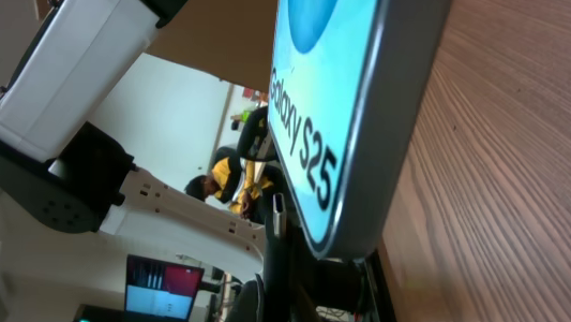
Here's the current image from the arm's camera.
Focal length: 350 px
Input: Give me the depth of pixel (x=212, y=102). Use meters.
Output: The distance from the camera to pixel (x=212, y=102) is 2.648 meters.
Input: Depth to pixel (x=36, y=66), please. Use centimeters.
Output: The depth of pixel (x=36, y=66) is 24.4 centimeters.
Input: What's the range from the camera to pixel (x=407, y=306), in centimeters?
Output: The camera sees pixel (x=407, y=306) at a depth of 40.7 centimeters.
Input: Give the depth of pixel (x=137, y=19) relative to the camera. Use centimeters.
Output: Relative to the camera, pixel (x=137, y=19) sits at a depth of 22.7 centimeters.
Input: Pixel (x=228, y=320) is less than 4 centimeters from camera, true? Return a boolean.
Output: False
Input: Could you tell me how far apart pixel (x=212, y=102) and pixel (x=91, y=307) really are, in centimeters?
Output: As the crow flies, pixel (x=212, y=102) to pixel (x=91, y=307) is 235.4 centimeters.
